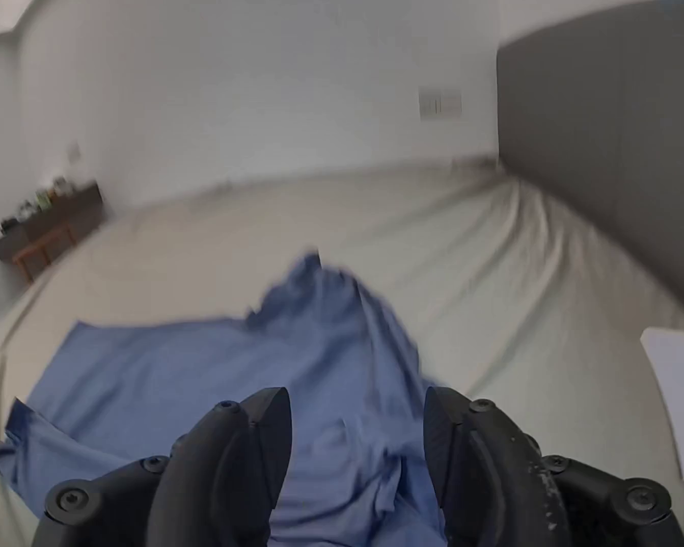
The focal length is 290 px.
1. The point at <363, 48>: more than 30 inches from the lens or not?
Yes
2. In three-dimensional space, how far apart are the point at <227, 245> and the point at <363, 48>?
36.8 inches
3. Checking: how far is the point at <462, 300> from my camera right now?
14.8 inches
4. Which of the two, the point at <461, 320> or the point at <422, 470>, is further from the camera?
The point at <461, 320>
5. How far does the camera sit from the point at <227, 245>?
26.1 inches
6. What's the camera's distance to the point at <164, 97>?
42.6 inches
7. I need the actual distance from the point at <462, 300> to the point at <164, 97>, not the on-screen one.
61.2 inches
